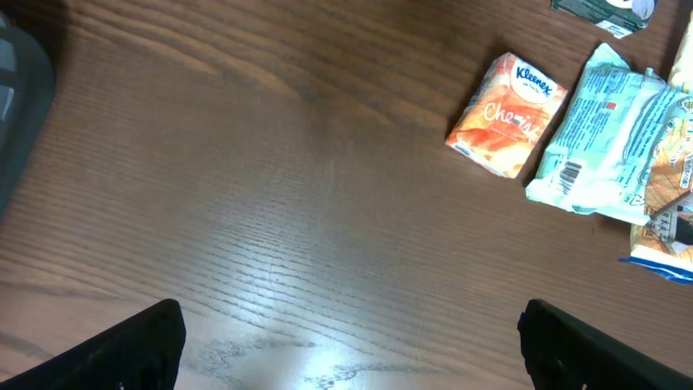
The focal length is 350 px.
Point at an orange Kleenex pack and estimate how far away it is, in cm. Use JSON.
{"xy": [518, 98], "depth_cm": 23.9}
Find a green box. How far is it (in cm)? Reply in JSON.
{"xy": [622, 16], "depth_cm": 24.9}
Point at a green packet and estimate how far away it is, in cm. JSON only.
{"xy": [596, 167], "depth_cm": 23.9}
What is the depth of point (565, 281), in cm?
28.8
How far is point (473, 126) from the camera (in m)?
0.245
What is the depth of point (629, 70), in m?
0.249
